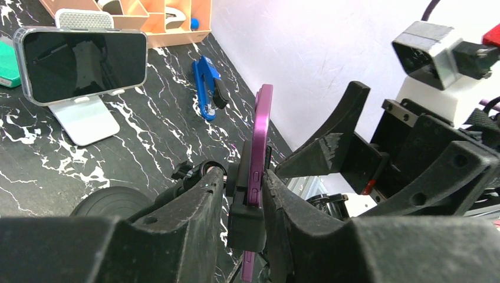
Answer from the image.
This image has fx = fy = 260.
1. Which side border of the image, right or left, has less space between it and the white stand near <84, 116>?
left
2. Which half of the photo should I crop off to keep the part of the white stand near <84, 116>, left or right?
right
